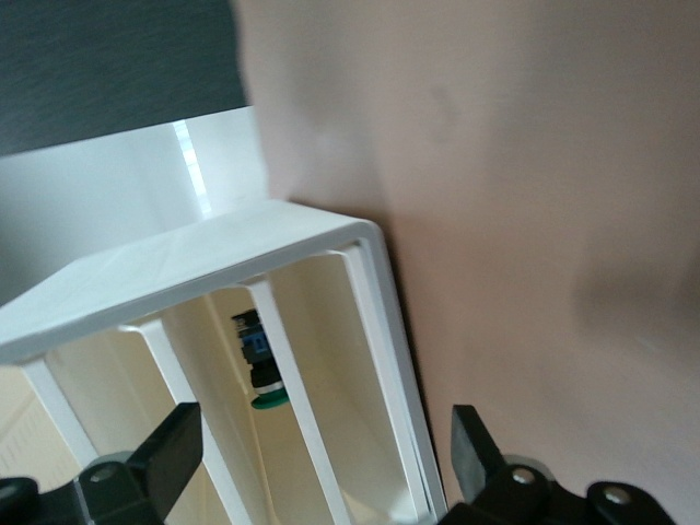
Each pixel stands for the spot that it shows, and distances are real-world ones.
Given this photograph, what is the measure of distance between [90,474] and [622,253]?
15.8 centimetres

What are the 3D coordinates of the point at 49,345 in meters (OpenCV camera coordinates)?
(-0.171, 0.044, 0.236)

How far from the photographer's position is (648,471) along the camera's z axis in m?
0.144

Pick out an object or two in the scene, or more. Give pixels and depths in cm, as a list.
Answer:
- green button [259, 372]: 33.2 cm

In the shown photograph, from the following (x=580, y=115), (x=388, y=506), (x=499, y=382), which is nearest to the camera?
(x=580, y=115)

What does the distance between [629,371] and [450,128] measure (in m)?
0.119

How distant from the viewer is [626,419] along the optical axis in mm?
146

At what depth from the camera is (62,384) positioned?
0.248m

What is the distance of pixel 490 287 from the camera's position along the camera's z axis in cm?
20.0

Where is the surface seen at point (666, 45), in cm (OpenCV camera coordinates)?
(7.4, -5.3, 10.0)

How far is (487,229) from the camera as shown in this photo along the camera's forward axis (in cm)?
18.7

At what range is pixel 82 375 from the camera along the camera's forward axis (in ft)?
0.902

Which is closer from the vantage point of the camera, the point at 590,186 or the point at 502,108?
the point at 590,186

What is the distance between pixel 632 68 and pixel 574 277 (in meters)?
0.068

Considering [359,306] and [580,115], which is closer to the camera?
[580,115]

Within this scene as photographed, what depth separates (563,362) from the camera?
16.7cm

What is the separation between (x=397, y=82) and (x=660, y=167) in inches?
5.65

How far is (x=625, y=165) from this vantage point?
0.118 m
